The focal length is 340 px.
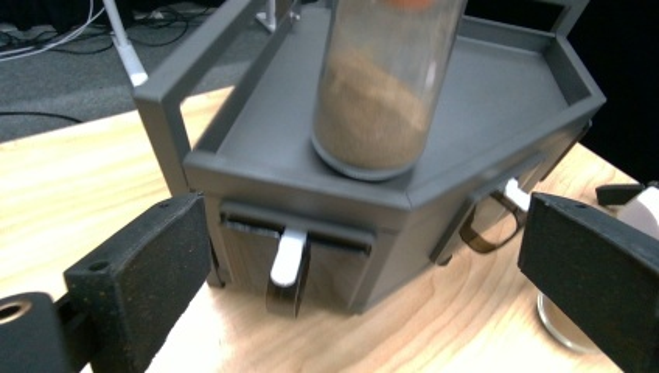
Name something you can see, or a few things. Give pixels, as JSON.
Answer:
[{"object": "jar", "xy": [380, 86]}]

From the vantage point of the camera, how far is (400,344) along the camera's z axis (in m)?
0.258

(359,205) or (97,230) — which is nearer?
(359,205)

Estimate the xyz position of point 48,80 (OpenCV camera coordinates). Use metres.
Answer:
(-1.203, -0.458, 1.434)

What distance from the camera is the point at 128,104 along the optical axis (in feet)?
4.562

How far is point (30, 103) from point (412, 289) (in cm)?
168.0

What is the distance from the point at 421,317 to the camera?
0.897ft

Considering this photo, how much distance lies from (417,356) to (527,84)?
264 millimetres

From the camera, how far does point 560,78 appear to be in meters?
0.328

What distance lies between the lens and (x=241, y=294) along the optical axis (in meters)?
0.267

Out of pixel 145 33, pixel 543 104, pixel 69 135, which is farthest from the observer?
pixel 145 33

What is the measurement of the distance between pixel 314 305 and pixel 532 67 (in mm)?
316

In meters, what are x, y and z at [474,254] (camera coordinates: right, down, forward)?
(0.138, 0.064, 0.320)

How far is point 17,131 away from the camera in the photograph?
1.214m

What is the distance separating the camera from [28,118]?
4.133ft

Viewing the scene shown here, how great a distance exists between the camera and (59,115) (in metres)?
1.291

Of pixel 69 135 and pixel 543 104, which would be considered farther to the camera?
pixel 69 135

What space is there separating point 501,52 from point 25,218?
1.573 feet
